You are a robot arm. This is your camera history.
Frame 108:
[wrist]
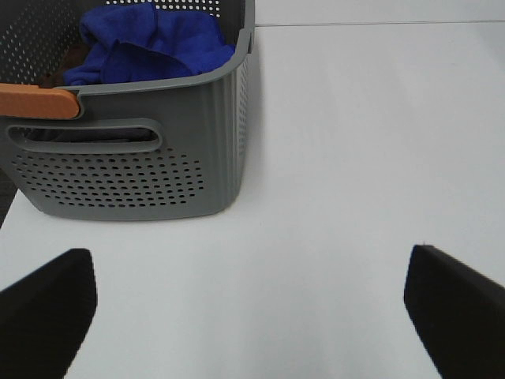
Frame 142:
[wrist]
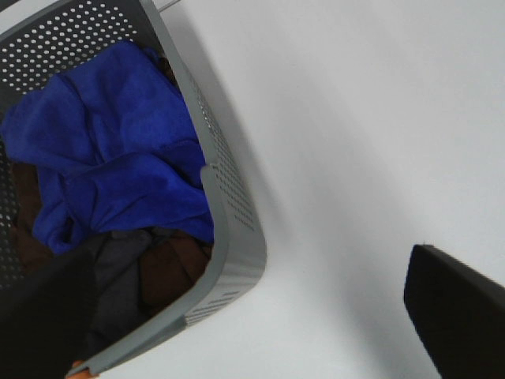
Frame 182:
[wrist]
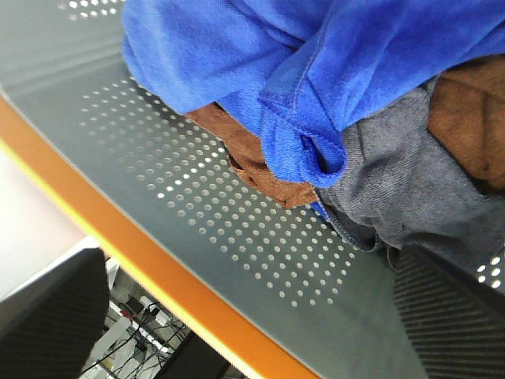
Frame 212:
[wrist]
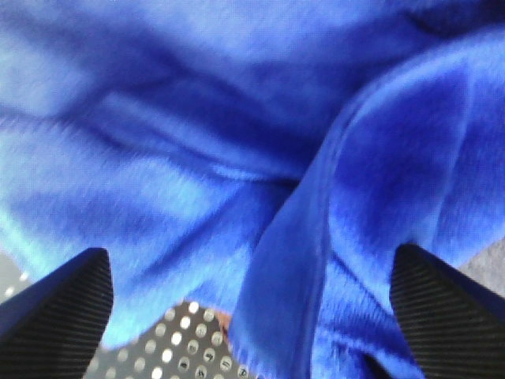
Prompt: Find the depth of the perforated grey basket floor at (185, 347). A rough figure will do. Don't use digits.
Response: Twenty-two centimetres

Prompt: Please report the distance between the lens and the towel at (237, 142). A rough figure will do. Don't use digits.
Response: Fourteen centimetres

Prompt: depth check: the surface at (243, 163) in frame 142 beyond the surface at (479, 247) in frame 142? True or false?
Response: True

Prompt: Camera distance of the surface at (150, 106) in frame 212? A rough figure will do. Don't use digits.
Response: Fifteen centimetres

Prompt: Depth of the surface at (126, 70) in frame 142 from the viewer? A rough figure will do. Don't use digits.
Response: Forty-seven centimetres

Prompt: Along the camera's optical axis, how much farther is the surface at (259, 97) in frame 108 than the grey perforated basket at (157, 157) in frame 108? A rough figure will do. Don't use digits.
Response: Twenty-three centimetres

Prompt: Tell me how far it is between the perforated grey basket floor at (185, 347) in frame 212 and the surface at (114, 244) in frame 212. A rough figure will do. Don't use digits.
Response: Ten centimetres

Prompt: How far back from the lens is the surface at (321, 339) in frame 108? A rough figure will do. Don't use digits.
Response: Thirty-five centimetres

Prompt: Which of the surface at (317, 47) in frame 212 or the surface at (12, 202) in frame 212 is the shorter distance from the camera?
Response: The surface at (317, 47) in frame 212

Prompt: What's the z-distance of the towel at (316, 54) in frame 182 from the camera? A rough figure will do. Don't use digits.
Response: Twenty-two centimetres

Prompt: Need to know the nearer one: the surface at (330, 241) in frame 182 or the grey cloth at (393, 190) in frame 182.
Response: The grey cloth at (393, 190) in frame 182

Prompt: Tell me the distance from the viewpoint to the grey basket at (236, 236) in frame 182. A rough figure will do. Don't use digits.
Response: Twenty-nine centimetres

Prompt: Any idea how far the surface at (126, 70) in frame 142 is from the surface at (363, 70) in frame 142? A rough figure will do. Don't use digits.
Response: Twenty-eight centimetres

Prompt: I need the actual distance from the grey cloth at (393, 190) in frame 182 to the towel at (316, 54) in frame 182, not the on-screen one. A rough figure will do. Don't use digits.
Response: Eleven centimetres

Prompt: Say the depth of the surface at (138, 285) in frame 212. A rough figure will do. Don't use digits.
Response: Fifteen centimetres

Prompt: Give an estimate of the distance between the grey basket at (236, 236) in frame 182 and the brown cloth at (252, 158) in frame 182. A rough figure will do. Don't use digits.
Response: Seven centimetres

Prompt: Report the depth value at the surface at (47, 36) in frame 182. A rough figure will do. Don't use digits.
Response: Thirty-one centimetres

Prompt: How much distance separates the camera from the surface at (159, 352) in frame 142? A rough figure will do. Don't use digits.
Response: Forty-three centimetres

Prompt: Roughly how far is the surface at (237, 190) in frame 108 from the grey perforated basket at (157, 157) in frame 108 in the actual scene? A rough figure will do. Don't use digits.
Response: Thirteen centimetres

